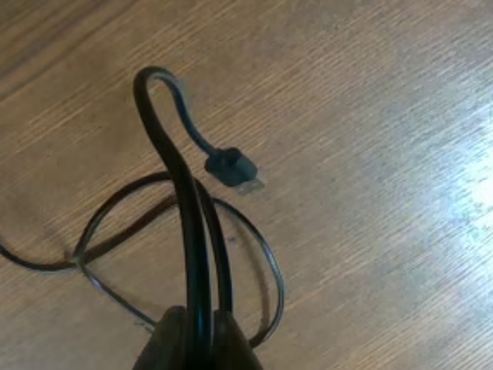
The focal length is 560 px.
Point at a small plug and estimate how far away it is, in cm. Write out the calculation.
Pixel: (230, 166)
Edge pixels: (215, 154), (258, 189)
Apparent size = sqrt((258 - 215)^2 + (189 - 154)^2) = 55 px
True size: about 3.0 cm
Depth = focal length * true size / apparent size = 560 * 3.0 / 55 = 30.5 cm
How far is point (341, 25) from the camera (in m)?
0.289
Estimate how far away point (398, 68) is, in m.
0.293
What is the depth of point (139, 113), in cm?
29.2
